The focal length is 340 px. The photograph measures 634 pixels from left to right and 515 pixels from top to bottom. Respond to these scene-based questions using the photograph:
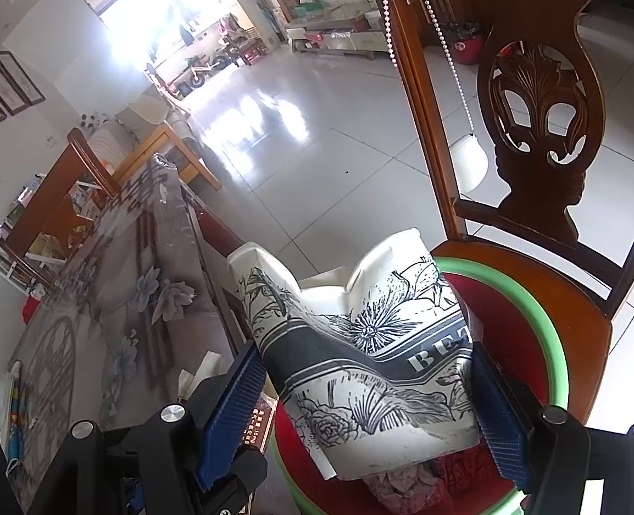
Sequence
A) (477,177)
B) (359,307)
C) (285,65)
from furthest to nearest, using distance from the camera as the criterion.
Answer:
(285,65)
(477,177)
(359,307)

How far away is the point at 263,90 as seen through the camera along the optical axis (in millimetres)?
3080

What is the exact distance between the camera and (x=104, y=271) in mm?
486

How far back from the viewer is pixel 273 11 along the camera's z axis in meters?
3.761

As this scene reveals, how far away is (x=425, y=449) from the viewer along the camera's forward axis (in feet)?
0.266

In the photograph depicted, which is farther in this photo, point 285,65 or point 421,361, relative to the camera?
point 285,65

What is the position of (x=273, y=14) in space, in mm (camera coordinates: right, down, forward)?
(-728, -3378, 3819)

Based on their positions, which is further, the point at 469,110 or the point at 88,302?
the point at 469,110

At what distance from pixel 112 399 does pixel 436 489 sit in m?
0.335

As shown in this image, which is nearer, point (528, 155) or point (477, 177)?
point (528, 155)

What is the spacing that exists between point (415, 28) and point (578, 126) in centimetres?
24.4

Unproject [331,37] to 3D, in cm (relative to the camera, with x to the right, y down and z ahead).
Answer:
(6.5, -196.0, 255.0)

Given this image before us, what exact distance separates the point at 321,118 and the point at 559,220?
1.927m

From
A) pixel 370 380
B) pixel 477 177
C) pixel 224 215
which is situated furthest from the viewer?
pixel 224 215

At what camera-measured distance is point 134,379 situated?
0.285 meters

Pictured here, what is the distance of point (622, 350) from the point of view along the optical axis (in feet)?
1.933

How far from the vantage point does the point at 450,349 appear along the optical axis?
0.095 meters

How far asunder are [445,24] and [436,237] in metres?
1.710

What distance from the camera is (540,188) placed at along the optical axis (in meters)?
0.371

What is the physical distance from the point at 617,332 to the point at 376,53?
8.546 feet

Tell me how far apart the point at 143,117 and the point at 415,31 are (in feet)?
10.497

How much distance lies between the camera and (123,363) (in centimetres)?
31.1

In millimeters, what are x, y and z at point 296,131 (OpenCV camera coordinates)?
(-148, -832, 2128)
